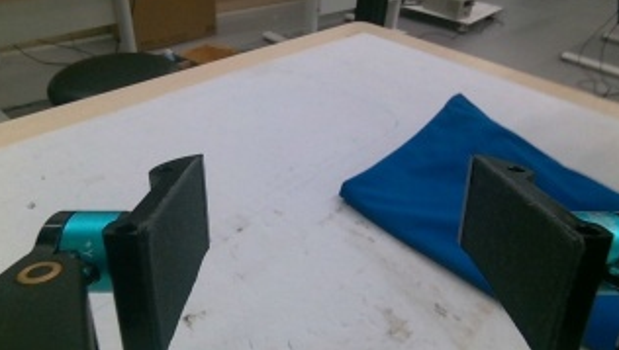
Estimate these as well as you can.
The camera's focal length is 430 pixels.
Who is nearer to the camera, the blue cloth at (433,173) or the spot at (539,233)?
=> The spot at (539,233) is in front.
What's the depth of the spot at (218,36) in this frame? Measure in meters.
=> 2.422 meters.
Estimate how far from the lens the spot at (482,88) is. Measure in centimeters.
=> Maybe 51.7 centimeters.
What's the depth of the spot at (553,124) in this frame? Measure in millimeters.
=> The camera is 459 millimeters from the spot at (553,124).
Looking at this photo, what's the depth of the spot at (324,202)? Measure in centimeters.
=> Estimated at 32.2 centimeters.
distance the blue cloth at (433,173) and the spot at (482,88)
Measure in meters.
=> ~0.220 meters
